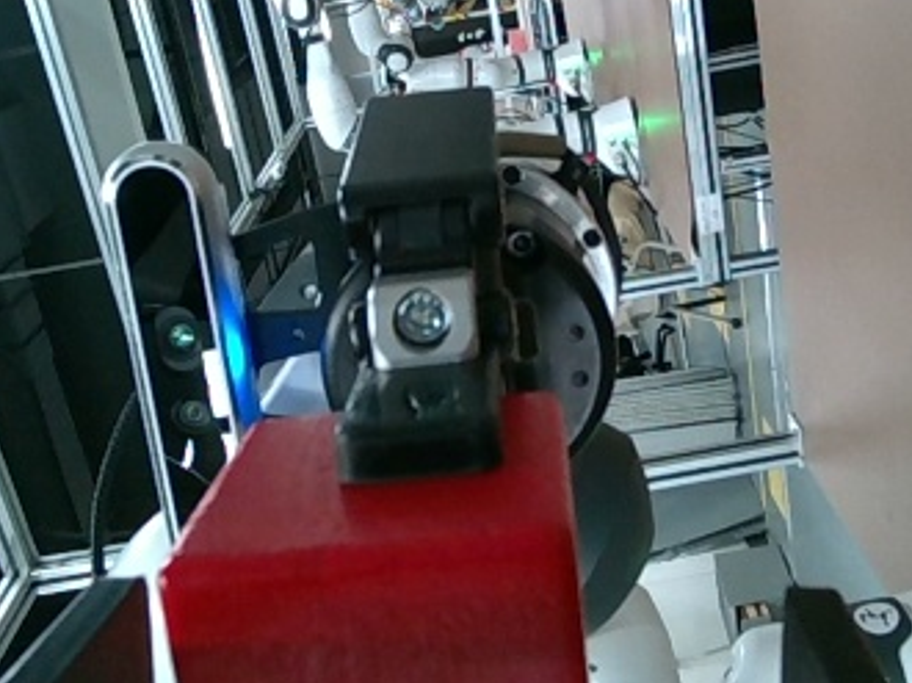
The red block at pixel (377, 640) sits 2.9 cm from the gripper's fingertips.
